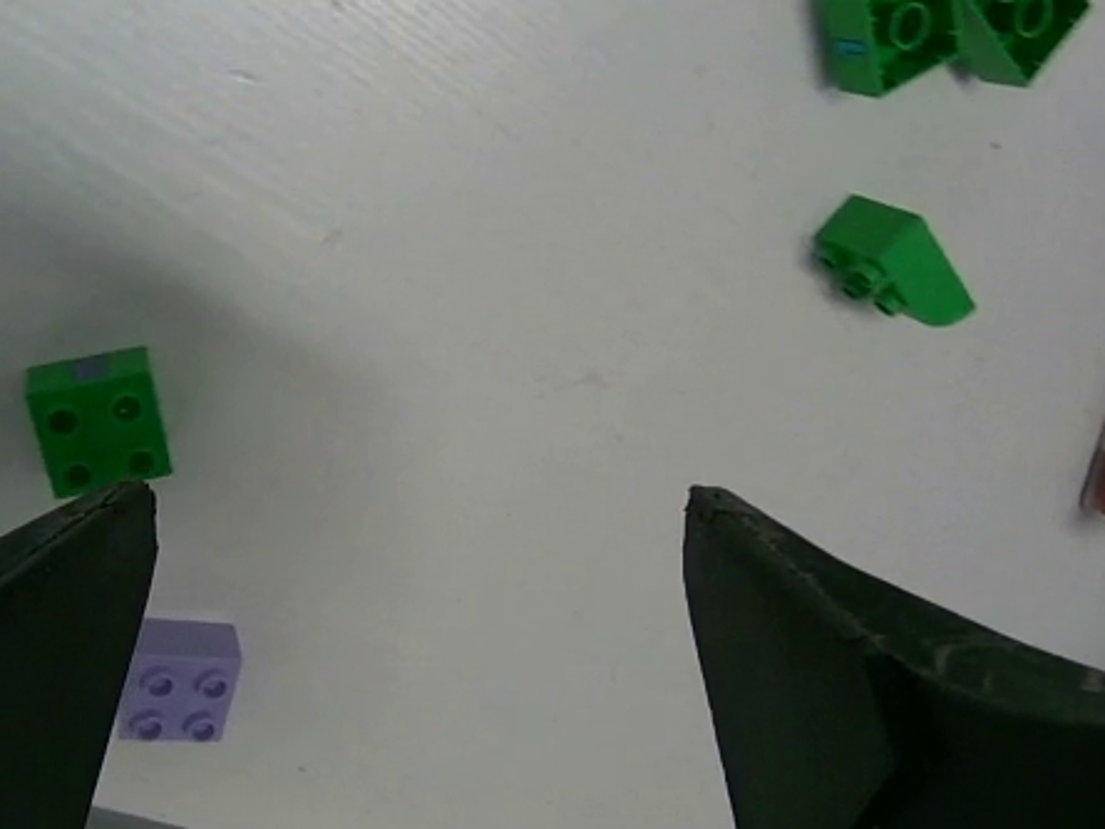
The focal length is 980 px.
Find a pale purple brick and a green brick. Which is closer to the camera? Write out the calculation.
Pale purple brick: pixel (182, 681), depth ≈ 29.3 cm
Green brick: pixel (100, 423), depth ≈ 25.3 cm
Depths: 25.3 < 29.3
Closer to the camera: green brick
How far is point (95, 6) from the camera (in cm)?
23.2
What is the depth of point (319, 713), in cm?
33.8
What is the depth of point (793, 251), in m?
0.329
